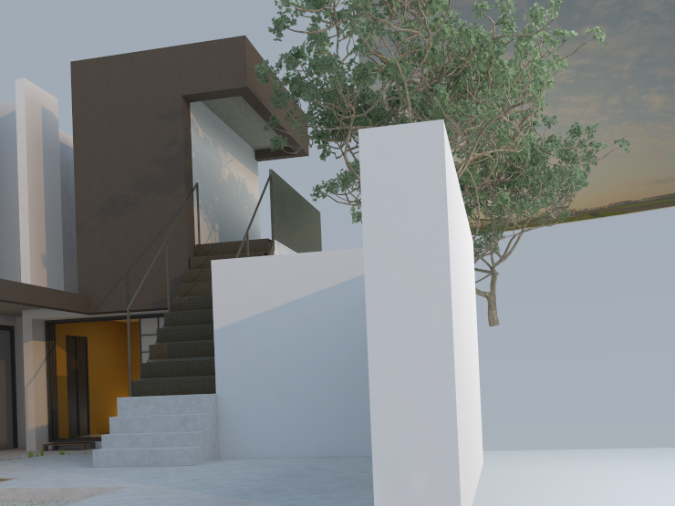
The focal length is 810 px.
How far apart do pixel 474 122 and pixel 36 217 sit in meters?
7.40

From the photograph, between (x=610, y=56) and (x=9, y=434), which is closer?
(x=9, y=434)

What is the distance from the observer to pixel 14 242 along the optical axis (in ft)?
44.0

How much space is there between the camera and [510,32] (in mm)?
9610

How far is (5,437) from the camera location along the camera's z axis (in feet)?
41.3

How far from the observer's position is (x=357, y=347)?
341 inches

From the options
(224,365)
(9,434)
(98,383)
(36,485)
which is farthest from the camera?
(98,383)

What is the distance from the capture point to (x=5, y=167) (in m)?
13.6

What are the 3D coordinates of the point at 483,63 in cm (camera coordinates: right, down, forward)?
(164, -211, 952)

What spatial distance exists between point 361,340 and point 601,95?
49.6ft

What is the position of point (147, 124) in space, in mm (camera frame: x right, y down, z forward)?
(-2760, -1847, 11938)

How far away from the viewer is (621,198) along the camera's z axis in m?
20.8

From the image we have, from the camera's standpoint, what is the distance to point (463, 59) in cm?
999

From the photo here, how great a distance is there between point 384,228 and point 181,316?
6223mm

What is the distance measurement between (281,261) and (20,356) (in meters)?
6.40

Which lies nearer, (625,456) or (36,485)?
(36,485)

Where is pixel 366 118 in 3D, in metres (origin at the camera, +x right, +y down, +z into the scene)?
(0.39, -1.81, 11.37)

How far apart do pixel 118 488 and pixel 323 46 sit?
22.2 feet

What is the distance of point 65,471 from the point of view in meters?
7.90

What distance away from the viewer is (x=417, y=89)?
1035cm

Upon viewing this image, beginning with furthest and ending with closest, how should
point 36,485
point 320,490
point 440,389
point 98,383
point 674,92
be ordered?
point 674,92
point 98,383
point 36,485
point 320,490
point 440,389

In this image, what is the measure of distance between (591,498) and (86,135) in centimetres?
867

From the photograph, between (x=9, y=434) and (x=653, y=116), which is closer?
(x=9, y=434)
